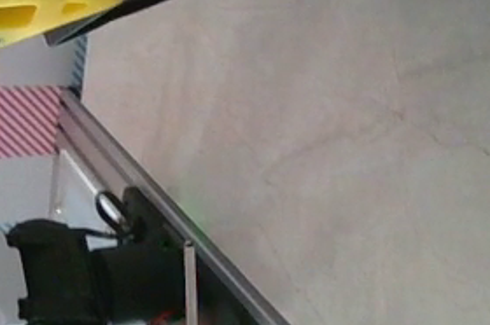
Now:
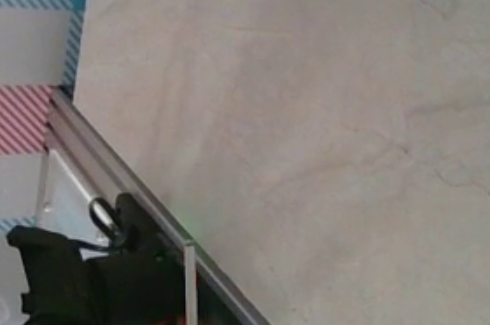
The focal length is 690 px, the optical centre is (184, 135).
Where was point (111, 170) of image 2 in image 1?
[117, 164]
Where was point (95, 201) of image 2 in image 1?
[101, 194]
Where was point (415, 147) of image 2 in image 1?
[410, 111]
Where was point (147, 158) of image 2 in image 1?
[152, 149]
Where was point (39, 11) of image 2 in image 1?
hidden
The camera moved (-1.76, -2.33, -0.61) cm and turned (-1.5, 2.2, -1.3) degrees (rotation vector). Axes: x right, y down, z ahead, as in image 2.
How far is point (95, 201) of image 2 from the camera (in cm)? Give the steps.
In image 1: (101, 194)
Lens distortion: small
With the camera's turn undone = (101, 194) rotated by (1.5, -2.2, 1.3) degrees = (73, 174)
Parallax in y = 174 − 201 = -27 px
Pixels from centre = 174 − 135 = 39 px
Depth = (focal length × move down − pixels from centre × move ahead) / parallax = (690 × (-2.33) − 39 × (-0.61)) / (-27) = (-1607.7 − (-23.79)) / (-27) = -1583.91 / (-27) = 58.7 cm
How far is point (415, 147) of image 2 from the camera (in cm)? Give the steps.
In image 1: (410, 111)
Lens distortion: small
With the camera's turn undone = (410, 111) rotated by (1.5, -2.2, 1.3) degrees = (382, 98)
Parallax in y = 98 − 147 = -49 px
Pixels from centre = 98 − 135 = -37 px
Depth = (focal length × move down − pixels from centre × move ahead) / parallax = (690 × (-2.33) − (-37) × (-0.61)) / (-49) = (-1607.7 − 22.57) / (-49) = -1630.27 / (-49) = 33.3 cm
